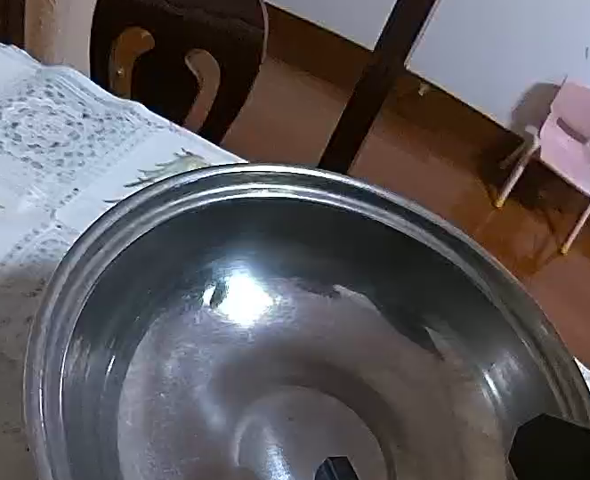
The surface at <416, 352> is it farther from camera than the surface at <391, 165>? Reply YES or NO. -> NO
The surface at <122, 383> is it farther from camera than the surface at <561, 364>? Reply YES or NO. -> NO
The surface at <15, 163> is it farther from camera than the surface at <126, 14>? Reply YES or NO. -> NO
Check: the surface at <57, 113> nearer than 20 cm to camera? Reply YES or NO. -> NO
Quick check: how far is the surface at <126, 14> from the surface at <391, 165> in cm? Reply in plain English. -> Straight-line distance, the surface at <126, 14> to the surface at <391, 165>: 145.3 cm.
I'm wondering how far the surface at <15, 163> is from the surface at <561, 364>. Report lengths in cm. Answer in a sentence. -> The real-world distance between the surface at <561, 364> and the surface at <15, 163> is approximately 27.0 cm.
